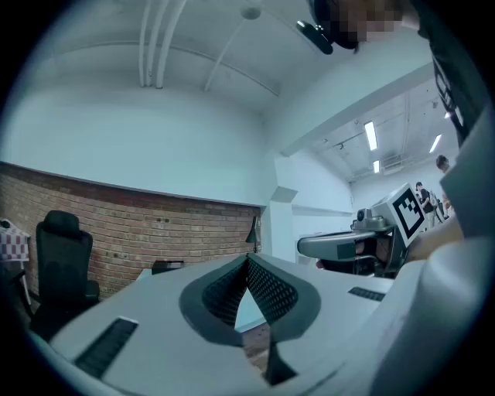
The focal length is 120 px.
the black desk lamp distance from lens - 1.023 metres
